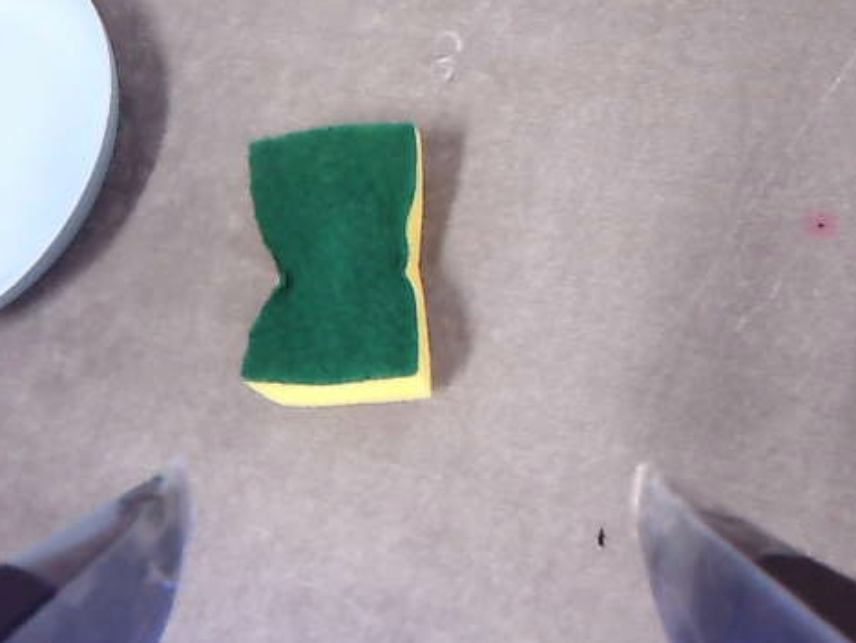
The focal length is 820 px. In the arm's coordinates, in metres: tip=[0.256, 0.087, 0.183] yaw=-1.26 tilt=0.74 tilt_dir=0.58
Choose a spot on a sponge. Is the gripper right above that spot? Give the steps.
Sponge: at (338, 337)
Spot straight below the gripper: (533, 582)
Gap right in the image: about -0.061 m
Gap up in the image: about 0.081 m
Image right, in the arm's axes = (cos(yaw), sin(yaw)) = (cos(-1.26), sin(-1.26)) = (0.306, -0.952)
Image up, in the arm's axes = (-sin(yaw), cos(yaw)) = (0.952, 0.306)
Move = gap right * image right + gap up * image up = -0.061 * (0.306, -0.952) + 0.081 * (0.952, 0.306) = (0.058, 0.083) m
Goal = tip + move = (0.256, 0.087) + (0.058, 0.083) = (0.314, 0.170) m
Length of the move = sqrt(0.058^2 + 0.083^2) = 0.101 m
Lined up (within 0.02 m)? 0.101 >= 0.02, so no
